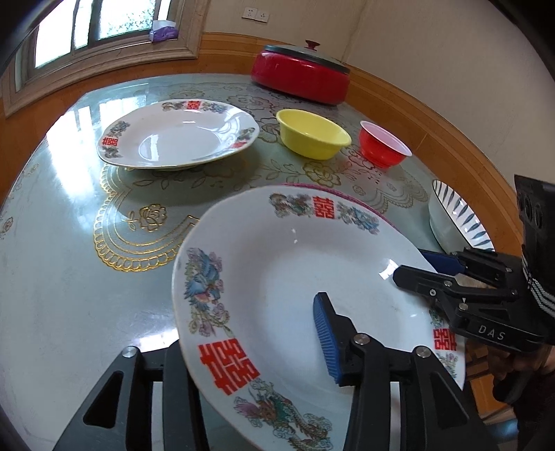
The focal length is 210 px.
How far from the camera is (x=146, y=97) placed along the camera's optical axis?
1.125 feet

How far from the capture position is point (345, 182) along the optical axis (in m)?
0.281

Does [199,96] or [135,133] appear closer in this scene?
[135,133]

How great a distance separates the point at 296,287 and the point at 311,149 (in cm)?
20.3

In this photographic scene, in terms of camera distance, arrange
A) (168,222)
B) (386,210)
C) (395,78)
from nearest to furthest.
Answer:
(168,222), (386,210), (395,78)

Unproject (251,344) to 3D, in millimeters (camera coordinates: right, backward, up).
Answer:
(-12, -92, -48)

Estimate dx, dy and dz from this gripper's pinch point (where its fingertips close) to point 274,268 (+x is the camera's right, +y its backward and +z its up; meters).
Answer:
(-0.001, -0.006, 0.018)

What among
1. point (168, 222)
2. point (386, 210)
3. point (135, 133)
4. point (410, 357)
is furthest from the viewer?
point (386, 210)

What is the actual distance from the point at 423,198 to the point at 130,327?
474 mm

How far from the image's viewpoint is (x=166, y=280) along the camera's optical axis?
140 mm

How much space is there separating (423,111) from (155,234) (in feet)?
4.803

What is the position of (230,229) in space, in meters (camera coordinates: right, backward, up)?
(-0.026, -0.121, 0.007)

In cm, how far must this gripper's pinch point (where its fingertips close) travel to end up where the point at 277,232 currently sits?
4.3

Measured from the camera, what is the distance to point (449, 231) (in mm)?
219

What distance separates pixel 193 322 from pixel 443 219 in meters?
0.310

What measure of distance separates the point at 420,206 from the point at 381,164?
10.8cm

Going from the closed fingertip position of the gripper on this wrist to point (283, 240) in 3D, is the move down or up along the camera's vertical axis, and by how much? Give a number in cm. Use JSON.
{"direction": "up", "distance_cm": 3.6}

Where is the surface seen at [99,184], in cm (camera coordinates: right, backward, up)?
(-19.9, -17.2, 6.5)

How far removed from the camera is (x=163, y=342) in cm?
11.4

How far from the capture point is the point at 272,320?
115 mm

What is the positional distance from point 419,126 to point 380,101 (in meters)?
0.352

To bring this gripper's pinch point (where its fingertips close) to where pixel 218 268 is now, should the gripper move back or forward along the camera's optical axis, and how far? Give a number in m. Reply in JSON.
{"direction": "back", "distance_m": 0.026}

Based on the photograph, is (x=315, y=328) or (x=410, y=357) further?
(x=315, y=328)

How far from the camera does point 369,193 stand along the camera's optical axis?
283 mm

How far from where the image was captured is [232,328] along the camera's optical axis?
3.56 inches

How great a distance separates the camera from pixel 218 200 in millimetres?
199

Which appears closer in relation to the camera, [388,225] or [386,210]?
[388,225]
